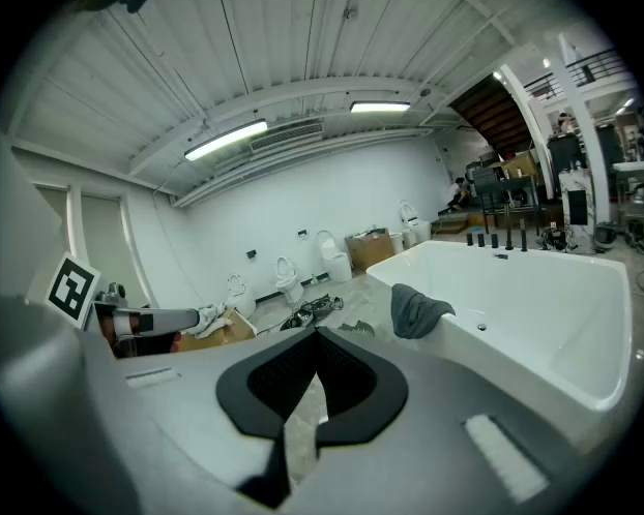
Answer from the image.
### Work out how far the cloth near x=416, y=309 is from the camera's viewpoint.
2.0 feet.

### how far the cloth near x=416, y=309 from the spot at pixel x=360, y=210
9.4 feet.

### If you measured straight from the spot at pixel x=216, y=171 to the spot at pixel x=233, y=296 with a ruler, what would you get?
7.7 feet.

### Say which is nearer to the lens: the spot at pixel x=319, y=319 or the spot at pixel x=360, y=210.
The spot at pixel x=319, y=319.

